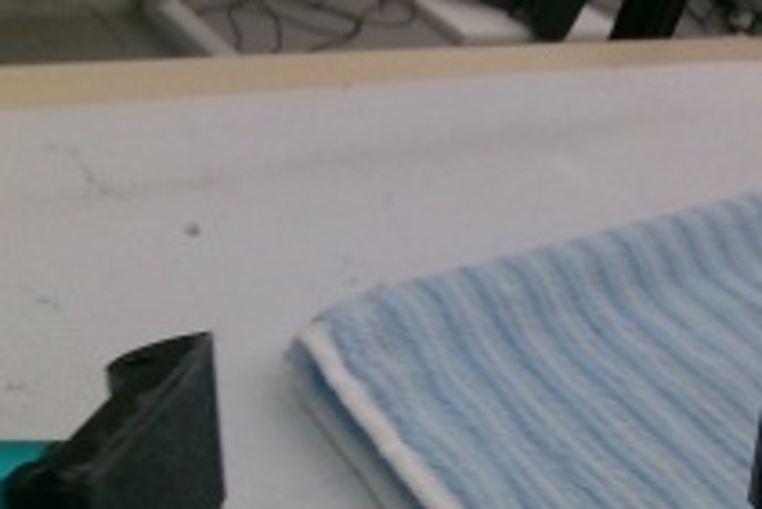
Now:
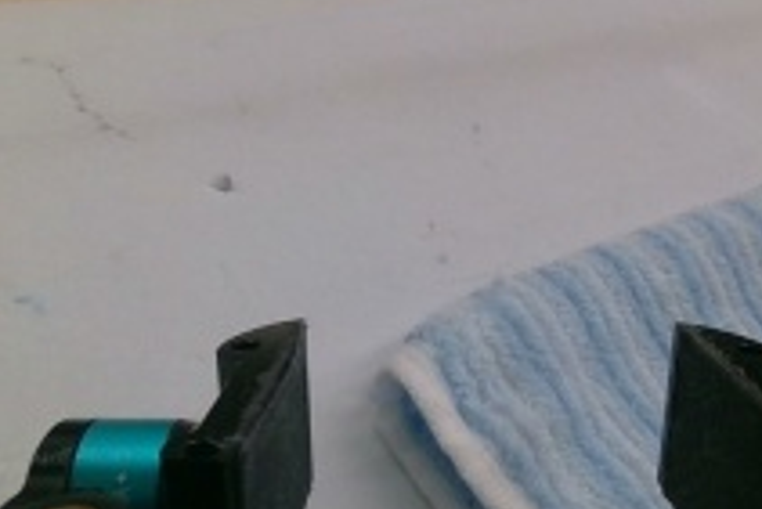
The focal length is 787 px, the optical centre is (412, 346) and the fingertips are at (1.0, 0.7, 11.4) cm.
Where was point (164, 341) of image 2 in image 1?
[143, 329]
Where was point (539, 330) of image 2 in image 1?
[408, 316]
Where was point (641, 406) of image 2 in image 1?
[485, 371]
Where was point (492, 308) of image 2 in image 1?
[375, 300]
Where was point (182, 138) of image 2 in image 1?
[164, 201]
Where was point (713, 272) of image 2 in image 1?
[551, 287]
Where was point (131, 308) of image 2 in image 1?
[121, 308]
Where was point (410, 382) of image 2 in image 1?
[313, 346]
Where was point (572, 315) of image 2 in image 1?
[435, 309]
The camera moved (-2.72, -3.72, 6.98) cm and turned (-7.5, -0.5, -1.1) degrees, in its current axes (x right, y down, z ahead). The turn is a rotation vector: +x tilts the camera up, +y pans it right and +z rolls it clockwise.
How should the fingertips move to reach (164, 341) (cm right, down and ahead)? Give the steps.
Same point in image 1: (143, 329)
Lens distortion: small
Without the rotation = (143, 329) rotated by (7.5, 0.5, 1.1) degrees = (149, 220)
Shift in y = 220 - 341 = -121 px
Pixels from centre = 220 - 346 = -126 px
Depth = (focal length · move down - pixels from centre · move ahead) / shift = (787 · (-3.72) - (-126) · 6.98) / (-121) = (-2927.64 - (-879.48)) / (-121) = -2048.16 / (-121) = 16.9 cm
Right of the camera = (x - centre x) · depth / focal length = (164 - 412) · 16.9 / 787 = -5.3 cm
Down from the camera = (y - centre y) · depth / focal length = (341 - 346) · 16.9 / 787 = -0.1 cm
Offset = (right, down, depth) - fingertips = (-5.3, -0.1, 16.9) - (1.0, 0.7, 11.4) = (-6.3, -0.8, 5.5) cm
Would closing now pinch that exact spot? no
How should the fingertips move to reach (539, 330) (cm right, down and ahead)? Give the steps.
Same point in image 1: (408, 316)
Lens distortion: small
Without the rotation = (408, 316) rotated by (7.5, 0.5, 1.1) degrees = (416, 212)
Shift in x = 416 - 539 = -123 px
Pixels from centre = 416 - 412 = 4 px
Depth = (focal length · move right - pixels from centre · move ahead) / shift = (787 · (-2.72) - 4 · 6.98) / (-123) = (-2140.64 - 27.92) / (-123) = -2168.56 / (-123) = 17.6 cm
Right of the camera = (x - centre x) · depth / focal length = (539 - 412) · 17.6 / 787 = 2.8 cm
Down from the camera = (y - centre y) · depth / focal length = (330 - 346) · 17.6 / 787 = -0.4 cm
Offset = (right, down, depth) - fingertips = (2.8, -0.4, 17.6) - (1.0, 0.7, 11.4) = (1.8, -1.1, 6.2) cm
Would closing now pinch that exact spot? no
